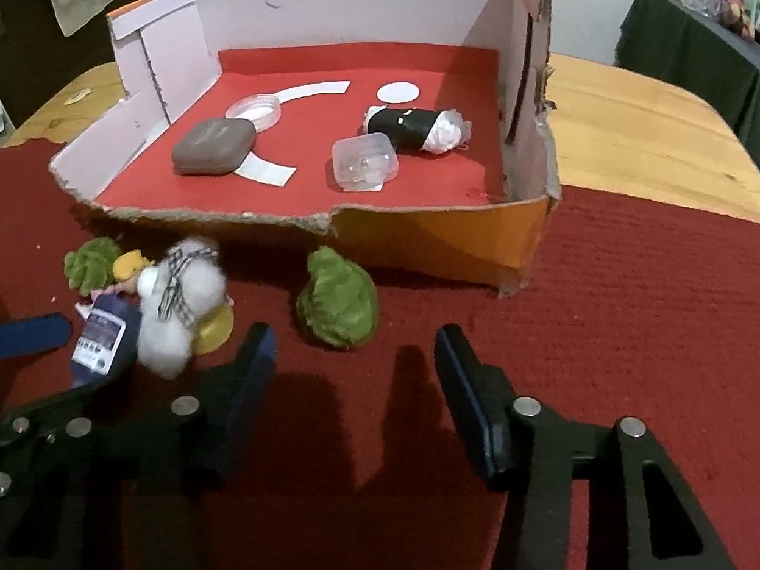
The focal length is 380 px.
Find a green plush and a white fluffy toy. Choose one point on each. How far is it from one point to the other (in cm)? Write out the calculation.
Green plush: pixel (337, 305), depth ~ 12.6 cm
White fluffy toy: pixel (184, 286), depth ~ 12.3 cm
Difference in the image plane ~ 5.5 cm
Depth difference = 12.6 - 12.3 = 0.3 cm
Distance = sqrt(difference in the image plane**2 + depth difference**2) = sqrt(5.5**2 + 0.3**2) = 5.5 cm
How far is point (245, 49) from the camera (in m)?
0.311
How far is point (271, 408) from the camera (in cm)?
13.1
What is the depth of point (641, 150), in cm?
22.1
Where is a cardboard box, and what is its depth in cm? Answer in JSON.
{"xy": [459, 27], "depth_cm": 25.2}
